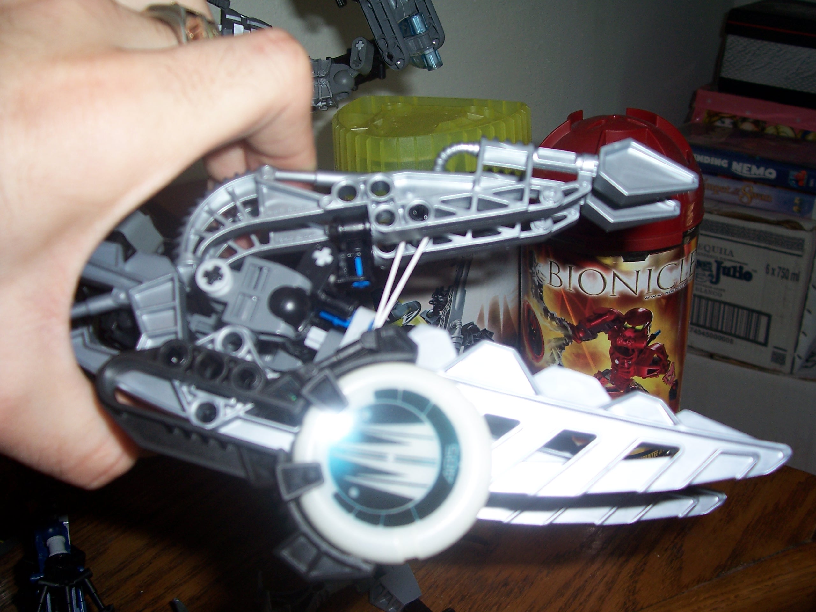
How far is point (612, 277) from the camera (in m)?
0.443
